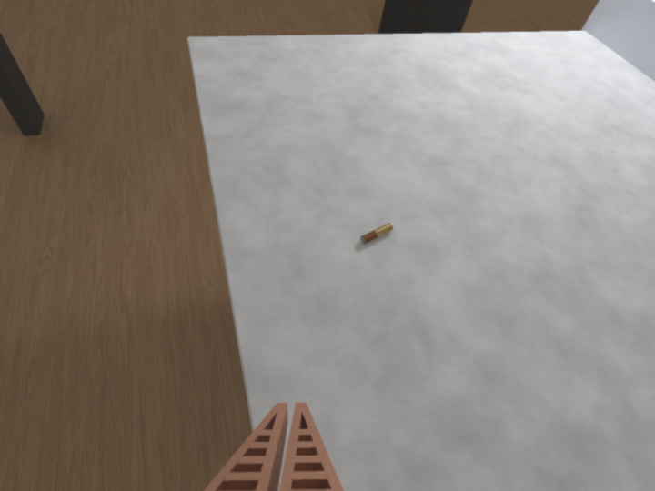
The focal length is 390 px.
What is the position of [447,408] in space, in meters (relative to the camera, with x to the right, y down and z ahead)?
(0.111, 0.151, 0.356)

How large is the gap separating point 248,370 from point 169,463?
82.6cm

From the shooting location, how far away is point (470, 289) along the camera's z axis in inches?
17.35

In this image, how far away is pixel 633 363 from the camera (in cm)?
40.8

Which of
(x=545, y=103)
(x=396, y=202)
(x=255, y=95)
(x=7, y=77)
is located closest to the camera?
(x=396, y=202)

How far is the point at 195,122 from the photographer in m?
1.797

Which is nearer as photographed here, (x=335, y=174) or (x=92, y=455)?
(x=335, y=174)

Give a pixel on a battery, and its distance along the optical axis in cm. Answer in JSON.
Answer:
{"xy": [376, 233], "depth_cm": 46.1}

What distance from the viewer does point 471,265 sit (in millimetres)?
462

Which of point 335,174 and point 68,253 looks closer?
point 335,174

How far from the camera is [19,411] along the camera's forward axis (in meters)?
1.006

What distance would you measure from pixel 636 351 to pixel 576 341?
0.067m

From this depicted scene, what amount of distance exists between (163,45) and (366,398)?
94.86 inches

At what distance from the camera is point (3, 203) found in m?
1.395

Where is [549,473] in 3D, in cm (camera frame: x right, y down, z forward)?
(19.3, 19.7, 33.4)

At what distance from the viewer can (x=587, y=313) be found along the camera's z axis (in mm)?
440

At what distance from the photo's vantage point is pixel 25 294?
1.199 metres

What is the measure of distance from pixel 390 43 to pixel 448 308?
60.5cm
